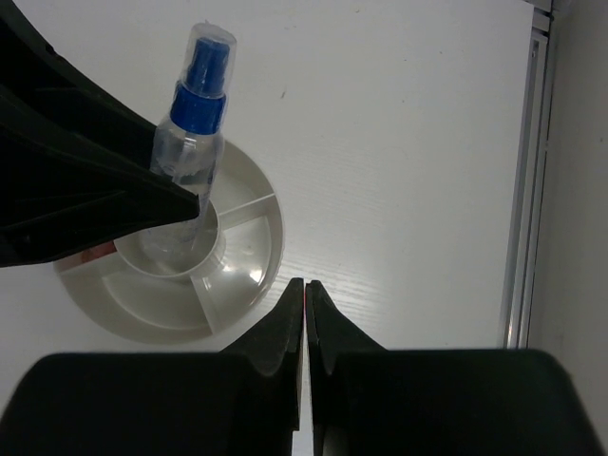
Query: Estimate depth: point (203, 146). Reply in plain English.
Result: Roughly 17.3 centimeters from the viewpoint.
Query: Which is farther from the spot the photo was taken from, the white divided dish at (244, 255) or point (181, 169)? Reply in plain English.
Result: That's the white divided dish at (244, 255).
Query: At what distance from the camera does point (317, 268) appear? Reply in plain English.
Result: Roughly 35.7 centimeters from the viewpoint.
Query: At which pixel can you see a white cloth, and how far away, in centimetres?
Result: I can't answer that: there isn't a white cloth in the photo.
